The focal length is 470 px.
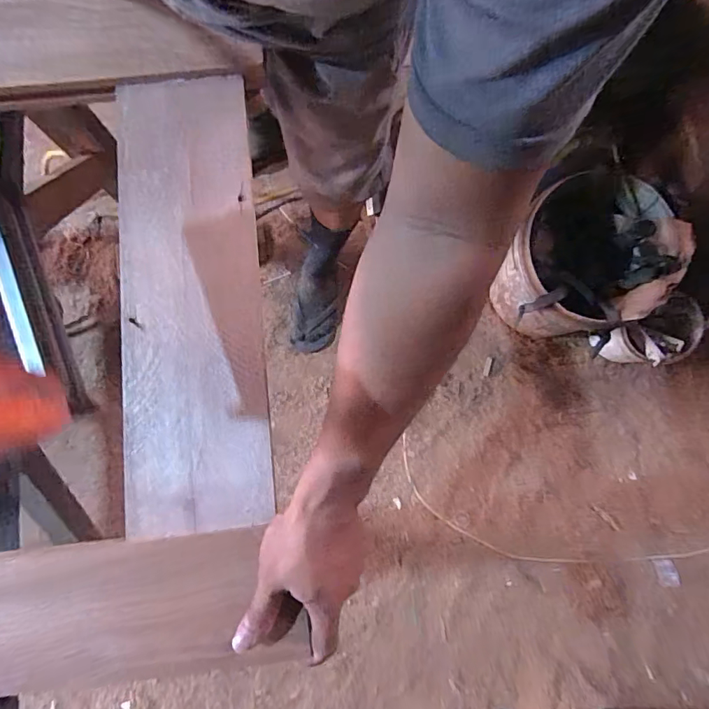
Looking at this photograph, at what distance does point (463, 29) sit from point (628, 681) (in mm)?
1334

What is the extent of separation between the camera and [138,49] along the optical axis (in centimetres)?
49.3

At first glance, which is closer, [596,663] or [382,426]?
[382,426]

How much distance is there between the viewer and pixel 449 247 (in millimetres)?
291

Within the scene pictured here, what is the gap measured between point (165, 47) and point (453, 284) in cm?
42.8

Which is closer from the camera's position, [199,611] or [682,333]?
[199,611]

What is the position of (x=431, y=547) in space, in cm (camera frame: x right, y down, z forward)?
(18.8, 47.6, 115.5)

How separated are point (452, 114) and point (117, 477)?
140.1 cm

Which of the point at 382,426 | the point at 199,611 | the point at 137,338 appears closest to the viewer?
the point at 382,426

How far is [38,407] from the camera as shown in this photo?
0.907ft

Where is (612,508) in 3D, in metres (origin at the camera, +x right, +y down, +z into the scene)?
(0.652, 0.389, 1.185)

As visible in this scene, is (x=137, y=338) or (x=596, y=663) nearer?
(x=137, y=338)

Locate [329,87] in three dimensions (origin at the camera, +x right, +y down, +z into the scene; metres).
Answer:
(-0.030, -0.321, 0.564)

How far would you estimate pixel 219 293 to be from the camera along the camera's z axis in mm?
464

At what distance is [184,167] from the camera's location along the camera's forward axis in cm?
48.7

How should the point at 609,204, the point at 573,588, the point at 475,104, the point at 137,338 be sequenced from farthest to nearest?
the point at 573,588 > the point at 609,204 > the point at 137,338 > the point at 475,104

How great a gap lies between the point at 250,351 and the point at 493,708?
1.085 meters

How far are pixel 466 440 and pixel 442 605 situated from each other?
397mm

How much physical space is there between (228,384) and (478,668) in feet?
3.396

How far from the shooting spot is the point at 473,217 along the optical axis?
0.281 metres

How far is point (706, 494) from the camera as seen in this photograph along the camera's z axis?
1.190 metres

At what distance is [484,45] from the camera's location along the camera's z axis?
0.205 meters

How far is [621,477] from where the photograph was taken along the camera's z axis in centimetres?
119.4
